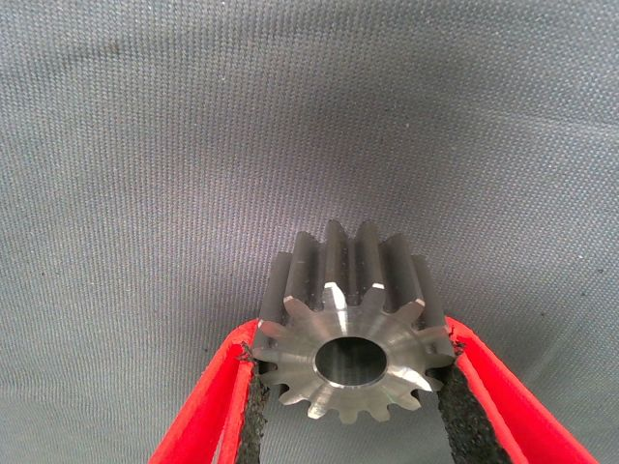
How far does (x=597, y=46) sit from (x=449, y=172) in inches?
1.27

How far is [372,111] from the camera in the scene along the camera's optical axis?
74 millimetres

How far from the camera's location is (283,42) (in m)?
0.069

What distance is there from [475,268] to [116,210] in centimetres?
8.8

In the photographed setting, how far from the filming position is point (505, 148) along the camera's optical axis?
75 millimetres

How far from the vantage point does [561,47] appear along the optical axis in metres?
0.066

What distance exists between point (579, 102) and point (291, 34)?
56mm

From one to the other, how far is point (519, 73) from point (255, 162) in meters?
0.054

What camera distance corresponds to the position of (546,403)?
0.112m

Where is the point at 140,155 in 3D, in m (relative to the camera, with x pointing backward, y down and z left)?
(-0.083, -0.019, 0.038)

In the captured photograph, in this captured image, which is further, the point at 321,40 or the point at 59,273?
the point at 59,273

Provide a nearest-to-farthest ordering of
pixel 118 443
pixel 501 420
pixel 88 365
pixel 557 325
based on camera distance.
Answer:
1. pixel 501 420
2. pixel 557 325
3. pixel 88 365
4. pixel 118 443

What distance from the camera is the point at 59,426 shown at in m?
0.139

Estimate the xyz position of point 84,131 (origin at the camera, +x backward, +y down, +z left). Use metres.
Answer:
(-0.081, -0.024, 0.050)

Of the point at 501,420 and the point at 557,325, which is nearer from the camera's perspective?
the point at 501,420

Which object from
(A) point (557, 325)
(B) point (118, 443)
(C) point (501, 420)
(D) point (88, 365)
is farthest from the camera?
(B) point (118, 443)

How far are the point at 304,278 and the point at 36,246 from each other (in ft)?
0.247

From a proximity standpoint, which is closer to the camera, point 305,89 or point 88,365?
point 305,89

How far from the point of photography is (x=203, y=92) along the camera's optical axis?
0.075 meters

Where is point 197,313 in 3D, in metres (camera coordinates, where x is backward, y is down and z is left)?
(-0.105, 0.021, 0.032)

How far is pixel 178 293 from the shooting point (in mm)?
102

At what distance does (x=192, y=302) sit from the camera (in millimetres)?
103

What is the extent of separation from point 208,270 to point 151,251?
15 mm
